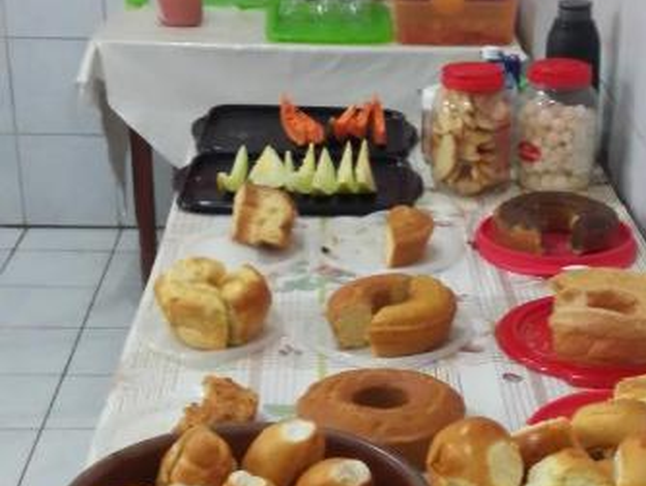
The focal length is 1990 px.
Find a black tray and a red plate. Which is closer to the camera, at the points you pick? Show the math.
Black tray: at (308, 208), depth ≈ 286.1 cm
Red plate: at (546, 361), depth ≈ 233.3 cm
Depths: 233.3 < 286.1
Closer to the camera: red plate
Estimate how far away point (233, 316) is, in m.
2.322
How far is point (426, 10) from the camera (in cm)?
399.1
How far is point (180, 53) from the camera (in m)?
4.018
